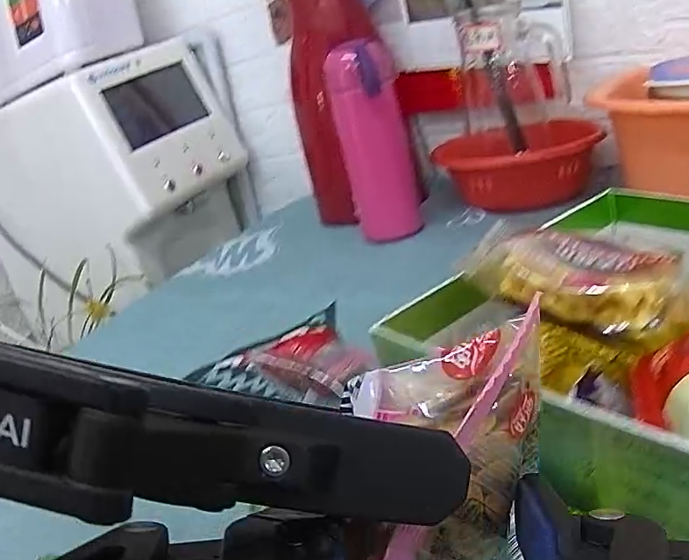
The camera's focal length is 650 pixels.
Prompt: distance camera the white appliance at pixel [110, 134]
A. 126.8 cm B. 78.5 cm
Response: B

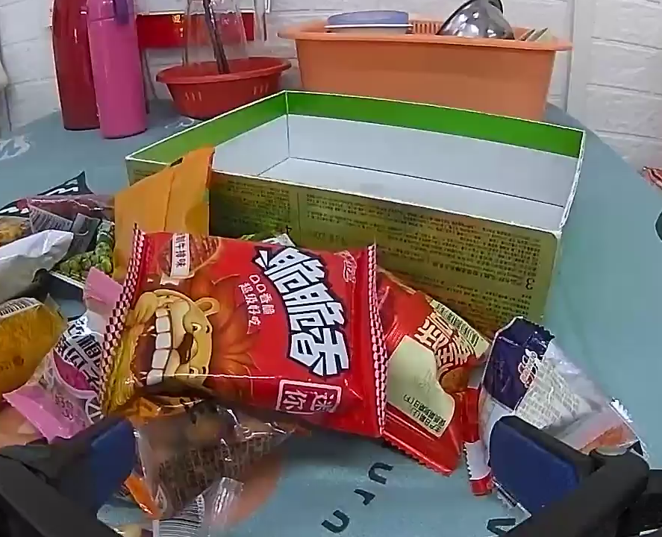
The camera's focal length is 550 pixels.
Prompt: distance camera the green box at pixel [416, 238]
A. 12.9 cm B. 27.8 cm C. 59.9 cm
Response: B

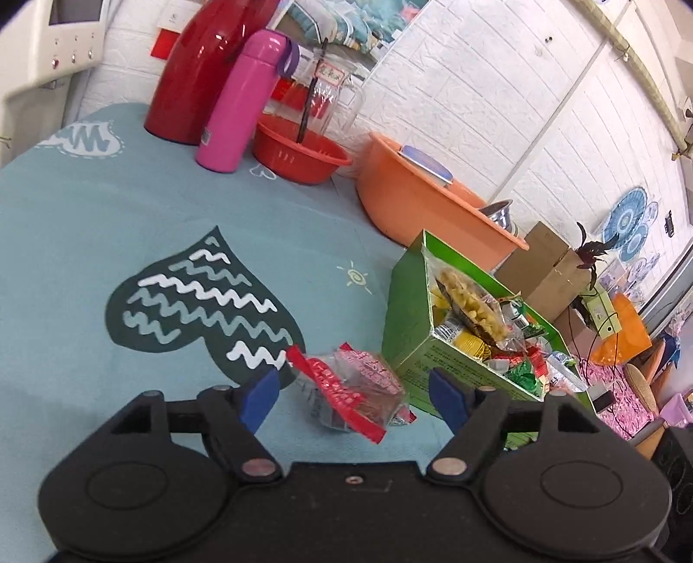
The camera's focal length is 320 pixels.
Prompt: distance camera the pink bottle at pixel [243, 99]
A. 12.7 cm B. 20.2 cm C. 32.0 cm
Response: C

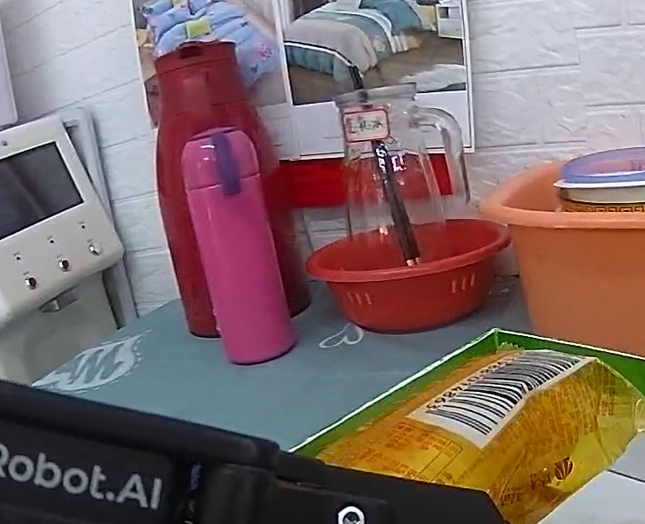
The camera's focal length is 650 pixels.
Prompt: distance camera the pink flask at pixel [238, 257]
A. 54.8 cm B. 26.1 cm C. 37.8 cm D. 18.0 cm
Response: A

